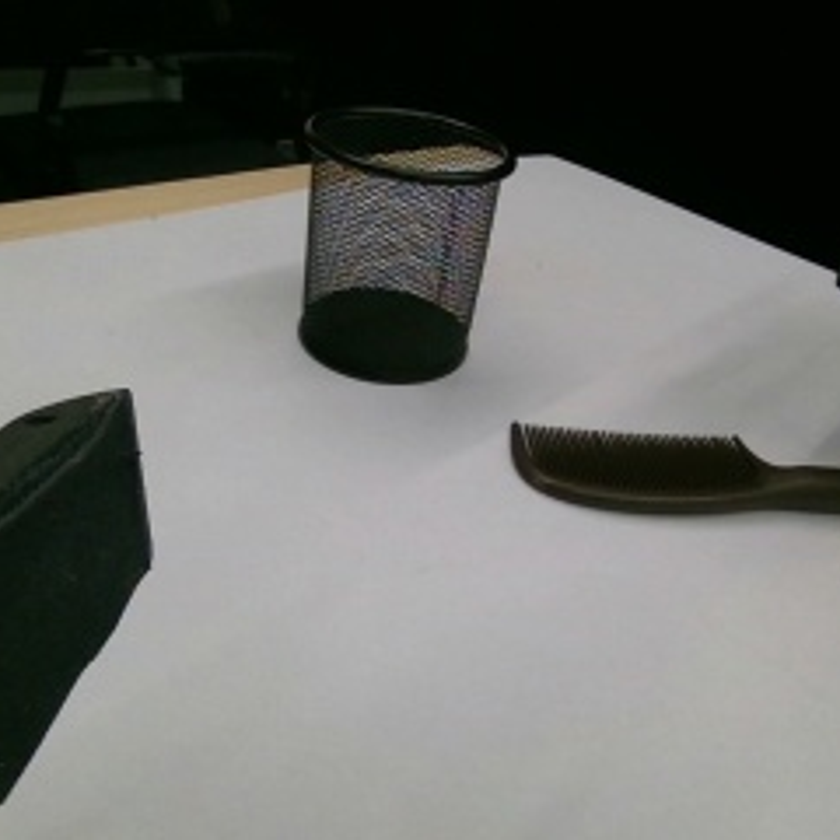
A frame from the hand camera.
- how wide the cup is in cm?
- 7.5cm
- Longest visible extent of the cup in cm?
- 12.9cm
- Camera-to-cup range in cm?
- 29.4cm
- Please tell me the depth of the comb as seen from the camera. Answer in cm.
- 31.6cm
